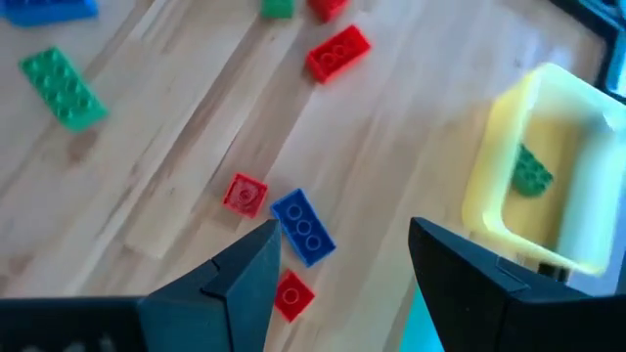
[request] How much is the distance from the blue block located at (x=309, y=239) to the red block located at (x=335, y=55)? No need to be exact. Tell me briefly.
[reply] Close to 18 cm.
[request] With the gripper opened to 7 cm, will the red block located at (x=335, y=55) fit between the fingers?
[reply] yep
[request] Hey, how wide's the blue block located at (x=309, y=239)? No need to be exact. Tell me briefly.
[reply] I'd estimate 3 cm.
[request] What would the red block located at (x=335, y=55) measure tip to tip? No need to be exact. Tell me briefly.
[reply] My estimate is 7 cm.
